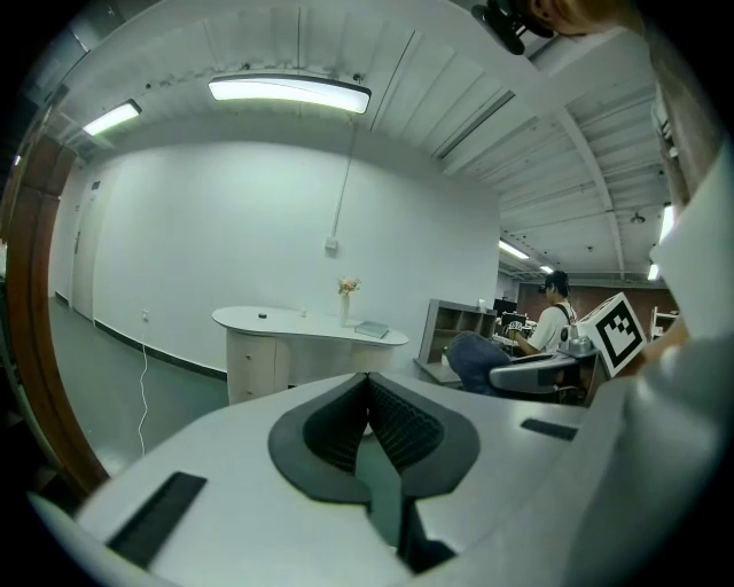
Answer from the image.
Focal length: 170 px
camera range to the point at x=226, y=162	4 ft
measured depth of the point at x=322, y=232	4 ft
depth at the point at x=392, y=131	5 ft
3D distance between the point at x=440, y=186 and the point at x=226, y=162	7 ft
